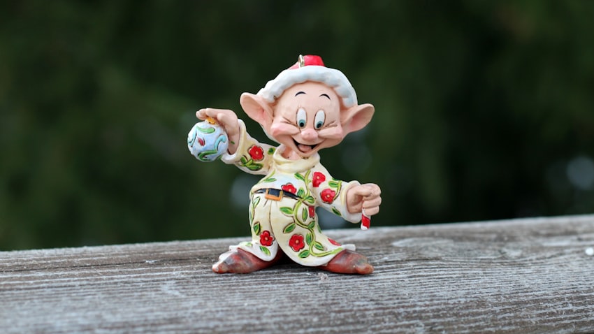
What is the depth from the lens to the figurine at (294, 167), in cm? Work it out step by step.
Edge pixels: (305, 54), (305, 266)
True span across the view ≈ 8.4 cm
Apparent span = 266 − 54 = 212 px
Focal length ≈ 1760 px
Distance = focal length × true span / apparent span = 1760 × 8.4 / 212 = 69.7 cm
